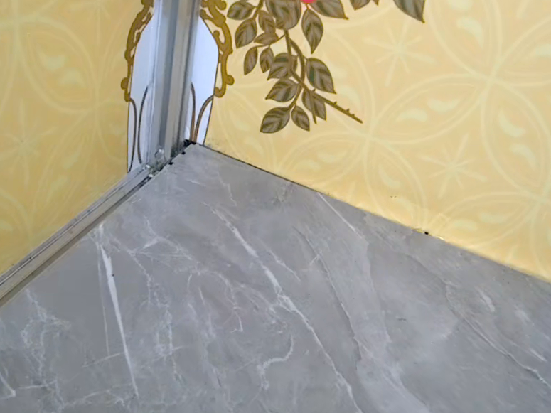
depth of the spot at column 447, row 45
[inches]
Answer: 17.8 inches.
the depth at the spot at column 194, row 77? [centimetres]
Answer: 54.9 centimetres.
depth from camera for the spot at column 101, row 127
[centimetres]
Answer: 46.7 centimetres.
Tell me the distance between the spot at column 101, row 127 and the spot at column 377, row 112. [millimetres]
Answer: 283 millimetres.
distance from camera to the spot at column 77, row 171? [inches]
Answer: 18.0 inches.
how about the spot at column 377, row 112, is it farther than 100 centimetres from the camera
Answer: Nope.
